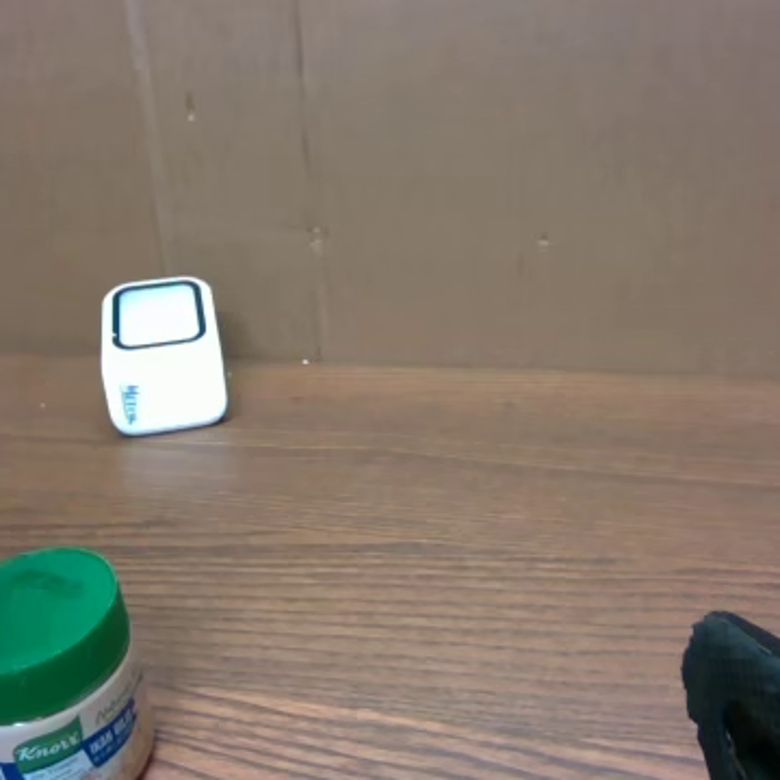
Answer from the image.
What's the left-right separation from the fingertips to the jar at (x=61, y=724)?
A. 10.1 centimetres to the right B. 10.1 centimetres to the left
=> B
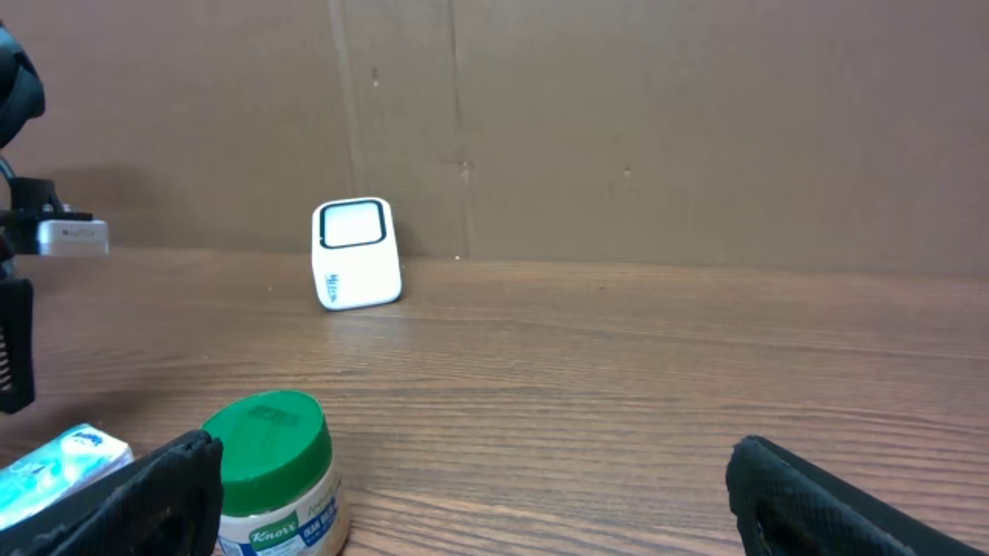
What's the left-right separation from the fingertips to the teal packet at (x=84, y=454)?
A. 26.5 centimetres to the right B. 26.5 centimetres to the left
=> B
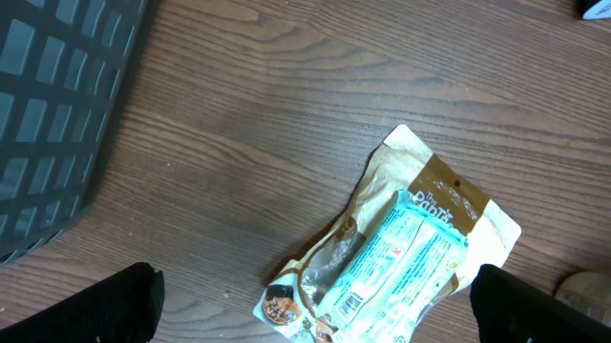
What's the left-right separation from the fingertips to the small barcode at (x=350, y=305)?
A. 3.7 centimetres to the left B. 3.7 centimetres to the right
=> B
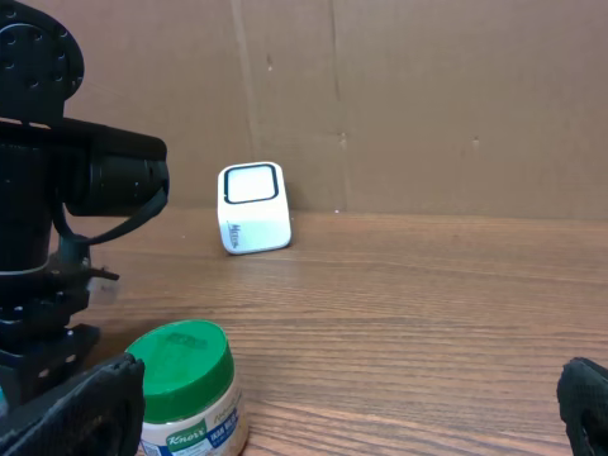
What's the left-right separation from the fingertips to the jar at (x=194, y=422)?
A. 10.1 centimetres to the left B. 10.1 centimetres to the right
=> A
